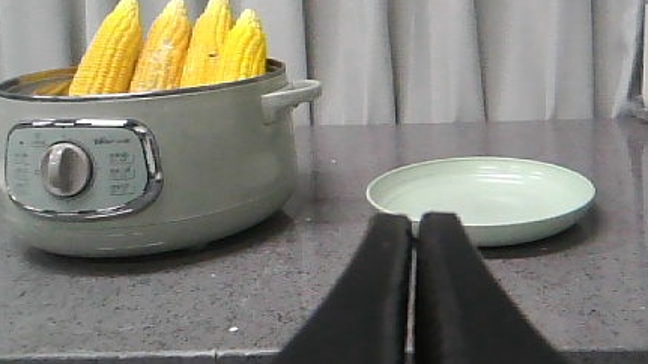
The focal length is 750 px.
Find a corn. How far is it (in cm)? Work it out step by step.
Location: (104, 71)
Endpoints: (92, 40), (136, 59)
Apparent size = sqrt((136 - 92)^2 + (59 - 40)^2) = 48 px
Actual size: about 4.3 cm
Depth = focal length * actual size / apparent size = 750 * 4.3 / 48 = 67.2 cm
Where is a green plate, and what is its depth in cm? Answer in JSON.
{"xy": [511, 202], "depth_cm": 67.8}
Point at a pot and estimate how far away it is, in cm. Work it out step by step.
Location: (121, 173)
Endpoints: (151, 92), (157, 251)
Apparent size = sqrt((157 - 151)^2 + (251 - 92)^2) = 159 px
Actual size: about 12.2 cm
Depth = focal length * actual size / apparent size = 750 * 12.2 / 159 = 57.5 cm
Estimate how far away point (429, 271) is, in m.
0.10
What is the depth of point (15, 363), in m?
0.45
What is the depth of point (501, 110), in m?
1.07
